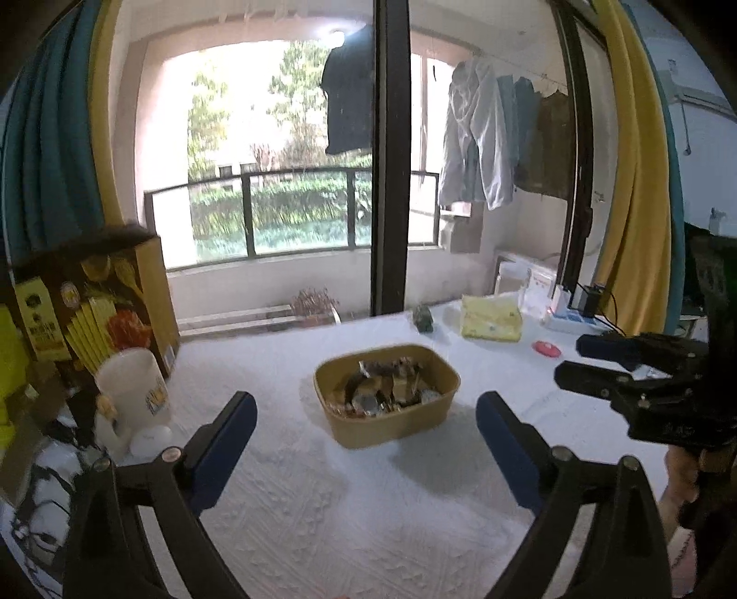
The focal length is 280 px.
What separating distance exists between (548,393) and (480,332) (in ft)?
0.591

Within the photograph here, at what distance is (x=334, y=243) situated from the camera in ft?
6.941

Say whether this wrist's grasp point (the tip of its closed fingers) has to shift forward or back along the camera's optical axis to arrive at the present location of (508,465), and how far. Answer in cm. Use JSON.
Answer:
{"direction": "back", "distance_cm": 5.2}

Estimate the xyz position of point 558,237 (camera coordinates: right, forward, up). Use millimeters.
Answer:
(1504, 1763, 608)

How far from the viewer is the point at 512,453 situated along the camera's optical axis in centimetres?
7.8

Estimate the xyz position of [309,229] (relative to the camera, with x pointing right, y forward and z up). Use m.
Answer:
(-0.402, 2.002, 0.636)

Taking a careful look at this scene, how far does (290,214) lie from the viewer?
190.6 cm

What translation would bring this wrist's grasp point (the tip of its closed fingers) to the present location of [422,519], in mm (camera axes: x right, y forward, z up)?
(55, 83, -157)

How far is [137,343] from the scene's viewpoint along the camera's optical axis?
0.330m

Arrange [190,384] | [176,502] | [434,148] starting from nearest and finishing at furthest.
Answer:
[176,502] → [190,384] → [434,148]

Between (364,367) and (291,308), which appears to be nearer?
(364,367)

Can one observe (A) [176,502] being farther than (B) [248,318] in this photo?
No

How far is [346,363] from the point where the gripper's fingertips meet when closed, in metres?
0.242

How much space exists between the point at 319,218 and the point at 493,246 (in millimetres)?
1544

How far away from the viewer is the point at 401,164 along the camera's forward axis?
1.887 feet

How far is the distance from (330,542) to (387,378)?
7.91 inches

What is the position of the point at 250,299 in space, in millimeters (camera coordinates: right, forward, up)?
(-819, 1932, 117)

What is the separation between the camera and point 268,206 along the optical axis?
182.6cm

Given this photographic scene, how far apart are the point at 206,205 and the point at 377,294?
5.392 feet

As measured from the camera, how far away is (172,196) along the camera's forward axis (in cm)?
153.9

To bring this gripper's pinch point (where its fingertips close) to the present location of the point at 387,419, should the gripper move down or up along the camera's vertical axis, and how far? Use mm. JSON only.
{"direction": "down", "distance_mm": 73}

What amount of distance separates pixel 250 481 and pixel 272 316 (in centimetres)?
186.6

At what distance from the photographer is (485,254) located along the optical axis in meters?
2.357

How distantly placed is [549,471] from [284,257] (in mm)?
2021

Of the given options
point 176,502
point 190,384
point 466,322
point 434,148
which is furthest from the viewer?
point 434,148

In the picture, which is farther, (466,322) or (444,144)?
(444,144)

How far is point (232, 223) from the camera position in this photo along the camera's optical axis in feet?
5.876
